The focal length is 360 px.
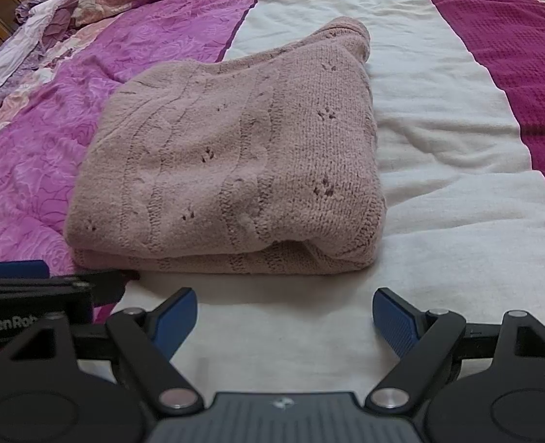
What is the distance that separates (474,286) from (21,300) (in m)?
0.181

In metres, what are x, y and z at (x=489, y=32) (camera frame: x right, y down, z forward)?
(0.243, -0.210, 0.311)

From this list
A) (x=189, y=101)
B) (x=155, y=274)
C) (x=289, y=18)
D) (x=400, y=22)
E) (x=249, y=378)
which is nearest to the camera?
(x=249, y=378)

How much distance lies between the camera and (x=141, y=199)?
19.5 centimetres

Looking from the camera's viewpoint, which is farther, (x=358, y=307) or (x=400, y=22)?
(x=400, y=22)

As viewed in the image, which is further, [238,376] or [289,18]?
[289,18]

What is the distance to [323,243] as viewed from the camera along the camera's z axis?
15.4 centimetres

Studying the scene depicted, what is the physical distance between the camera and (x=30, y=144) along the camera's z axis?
398 mm

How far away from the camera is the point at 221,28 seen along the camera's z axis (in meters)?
0.466

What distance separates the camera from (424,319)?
0.094 metres

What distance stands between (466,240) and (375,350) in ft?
0.226

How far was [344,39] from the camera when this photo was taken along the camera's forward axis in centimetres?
24.1

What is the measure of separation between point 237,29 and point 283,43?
11.3cm

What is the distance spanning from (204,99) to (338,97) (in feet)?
0.340

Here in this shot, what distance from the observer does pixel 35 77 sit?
2.053ft

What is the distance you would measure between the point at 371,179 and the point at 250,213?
5.6 cm

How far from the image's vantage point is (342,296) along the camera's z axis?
0.541 feet

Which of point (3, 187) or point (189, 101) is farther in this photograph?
point (3, 187)

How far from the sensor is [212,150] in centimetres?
20.5

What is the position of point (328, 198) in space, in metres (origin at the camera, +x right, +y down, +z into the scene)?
(0.023, -0.010, 0.147)

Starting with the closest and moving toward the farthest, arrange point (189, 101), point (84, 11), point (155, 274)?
point (155, 274) → point (189, 101) → point (84, 11)

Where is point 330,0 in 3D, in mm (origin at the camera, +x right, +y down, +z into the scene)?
(80, -311, 438)

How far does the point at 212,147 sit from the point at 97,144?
0.079m
